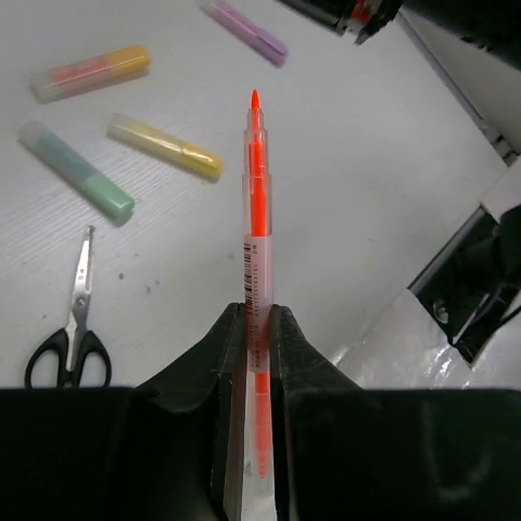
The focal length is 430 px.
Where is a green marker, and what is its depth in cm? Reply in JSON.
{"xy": [38, 138], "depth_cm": 38.2}
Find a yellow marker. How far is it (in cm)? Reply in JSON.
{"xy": [127, 129], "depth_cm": 41.6}
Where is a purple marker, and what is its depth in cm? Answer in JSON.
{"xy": [257, 40], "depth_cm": 51.2}
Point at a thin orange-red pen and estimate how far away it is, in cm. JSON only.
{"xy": [257, 178], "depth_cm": 13.3}
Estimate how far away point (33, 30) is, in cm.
41.3
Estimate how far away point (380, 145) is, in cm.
56.3
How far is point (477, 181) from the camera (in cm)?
62.5
